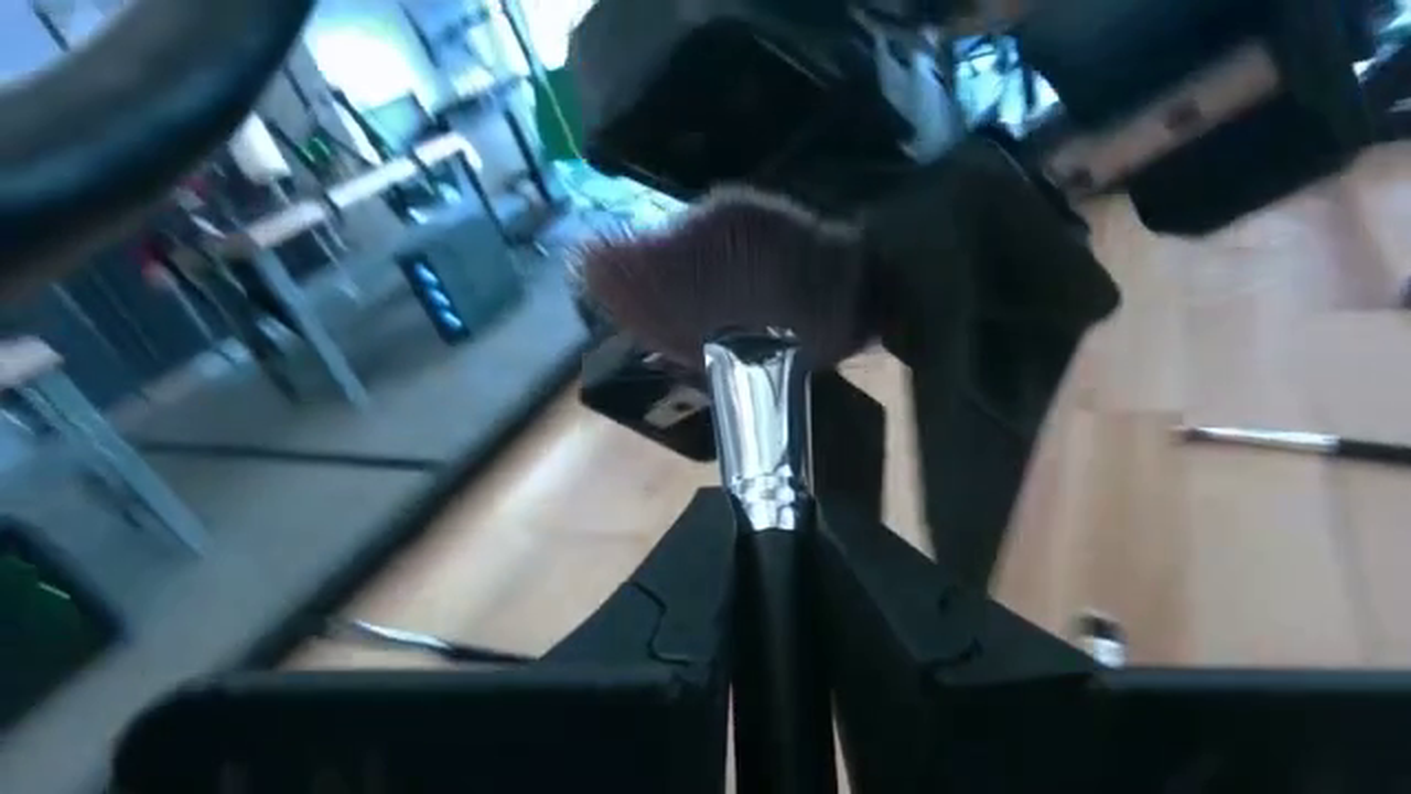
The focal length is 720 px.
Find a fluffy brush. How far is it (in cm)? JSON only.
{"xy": [752, 265], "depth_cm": 12.3}
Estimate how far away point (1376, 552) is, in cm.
24.0
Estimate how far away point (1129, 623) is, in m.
0.248
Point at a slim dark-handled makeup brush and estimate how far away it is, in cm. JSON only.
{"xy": [1282, 440], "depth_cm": 29.1}
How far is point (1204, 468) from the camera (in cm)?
29.4
